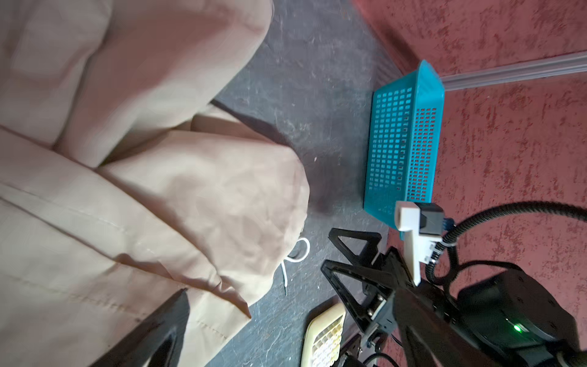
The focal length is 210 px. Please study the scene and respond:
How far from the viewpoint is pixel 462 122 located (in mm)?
642

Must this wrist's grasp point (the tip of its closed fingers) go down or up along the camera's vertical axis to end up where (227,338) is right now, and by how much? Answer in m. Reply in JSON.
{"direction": "down", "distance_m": 0.070}

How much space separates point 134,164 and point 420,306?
184 millimetres

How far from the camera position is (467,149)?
24.77 inches

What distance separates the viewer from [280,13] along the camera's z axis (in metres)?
0.275

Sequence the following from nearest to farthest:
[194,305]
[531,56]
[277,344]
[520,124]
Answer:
[194,305] < [277,344] < [531,56] < [520,124]

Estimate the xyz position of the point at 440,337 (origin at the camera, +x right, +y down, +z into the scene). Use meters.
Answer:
(0.048, 0.047, 0.066)

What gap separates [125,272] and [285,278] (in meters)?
0.242

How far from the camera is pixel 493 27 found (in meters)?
0.437

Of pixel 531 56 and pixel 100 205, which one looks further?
pixel 531 56

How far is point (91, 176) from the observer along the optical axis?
0.131 metres

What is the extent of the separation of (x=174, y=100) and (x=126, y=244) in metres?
0.106

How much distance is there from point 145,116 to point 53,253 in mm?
96

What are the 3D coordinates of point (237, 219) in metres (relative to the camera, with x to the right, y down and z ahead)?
(-0.055, 0.036, 0.210)

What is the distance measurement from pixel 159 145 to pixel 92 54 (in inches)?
2.75

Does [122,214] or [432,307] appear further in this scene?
[432,307]

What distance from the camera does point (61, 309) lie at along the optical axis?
5.09 inches

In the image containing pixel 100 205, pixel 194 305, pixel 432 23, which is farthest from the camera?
pixel 432 23

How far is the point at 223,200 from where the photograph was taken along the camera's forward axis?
0.643ft

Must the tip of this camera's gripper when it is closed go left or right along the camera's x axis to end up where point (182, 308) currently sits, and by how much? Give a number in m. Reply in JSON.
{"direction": "left", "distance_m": 0.046}

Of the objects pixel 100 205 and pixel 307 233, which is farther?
pixel 307 233

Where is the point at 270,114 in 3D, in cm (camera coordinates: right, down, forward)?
(-2.9, -8.7, 28.3)

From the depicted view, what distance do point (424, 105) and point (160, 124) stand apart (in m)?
0.659

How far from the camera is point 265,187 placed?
23.5cm

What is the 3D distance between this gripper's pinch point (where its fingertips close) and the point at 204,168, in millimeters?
123

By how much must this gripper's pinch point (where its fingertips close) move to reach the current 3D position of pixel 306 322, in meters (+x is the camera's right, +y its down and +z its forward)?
(0.030, 0.209, 0.313)

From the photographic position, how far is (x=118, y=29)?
0.152 meters
